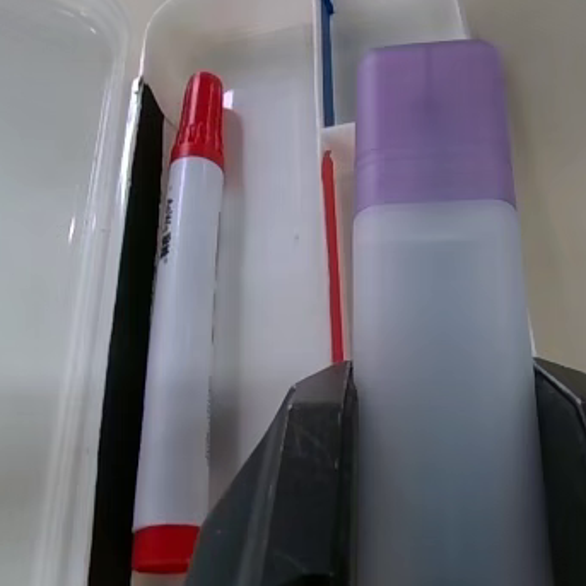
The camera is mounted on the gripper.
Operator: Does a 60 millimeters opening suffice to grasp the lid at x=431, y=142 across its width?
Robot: Yes
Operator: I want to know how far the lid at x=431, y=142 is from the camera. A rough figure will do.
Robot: About 4 inches
